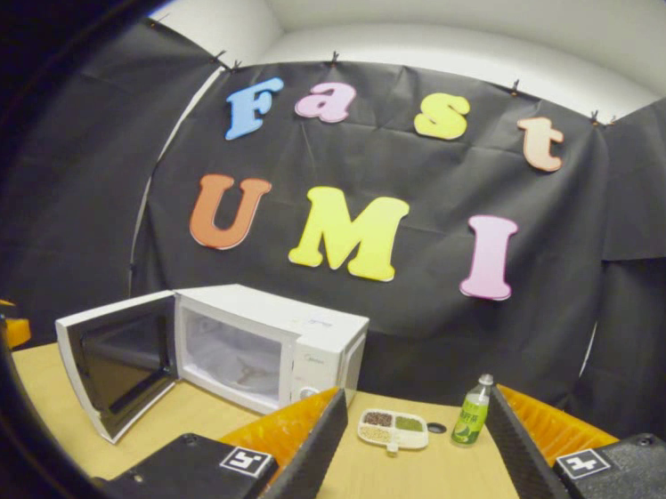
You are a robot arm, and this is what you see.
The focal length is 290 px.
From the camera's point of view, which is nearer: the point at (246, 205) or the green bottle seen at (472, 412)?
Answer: It looks like the green bottle seen at (472, 412) is nearer.
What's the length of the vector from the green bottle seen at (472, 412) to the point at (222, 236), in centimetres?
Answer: It's about 97.9 cm.
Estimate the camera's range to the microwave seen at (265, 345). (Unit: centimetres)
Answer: 57.3 cm.
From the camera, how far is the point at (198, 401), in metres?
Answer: The point at (198, 401) sits about 0.533 m away.
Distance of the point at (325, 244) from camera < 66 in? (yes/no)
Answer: yes
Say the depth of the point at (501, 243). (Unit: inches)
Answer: Estimated at 30.0 in.
